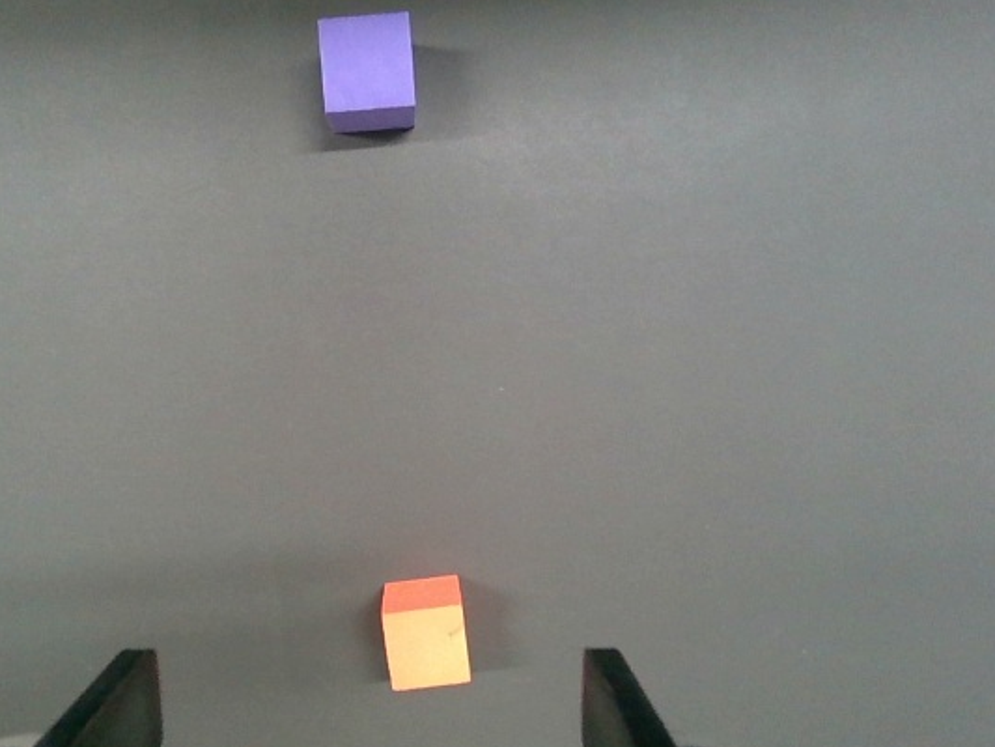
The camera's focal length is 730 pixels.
[request] the purple block how wide
a: 6.1 cm
b: 11.9 cm
[reply] a
